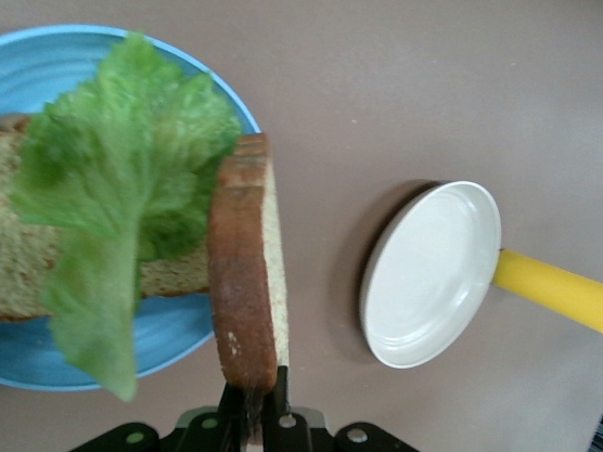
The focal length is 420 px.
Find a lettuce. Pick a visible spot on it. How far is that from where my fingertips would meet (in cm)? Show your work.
Where the fingertips would meet: at (258, 390), depth ≈ 16.4 cm
Lettuce: at (119, 183), depth ≈ 19.3 cm
Ahead = object depth - fingertip depth = 19.3 - 16.4 = 2.9 cm
Right of the fingertips ≈ -6.5 cm
Down from the fingertips ≈ -8.4 cm
Straight-line distance = sqrt(ahead^2 + right^2 + down^2) = sqrt(2.9^2 + (-6.5)^2 + (-8.4)^2) = 11.0 cm
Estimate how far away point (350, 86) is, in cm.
31.7
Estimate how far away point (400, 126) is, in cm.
35.9
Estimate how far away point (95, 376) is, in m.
0.195
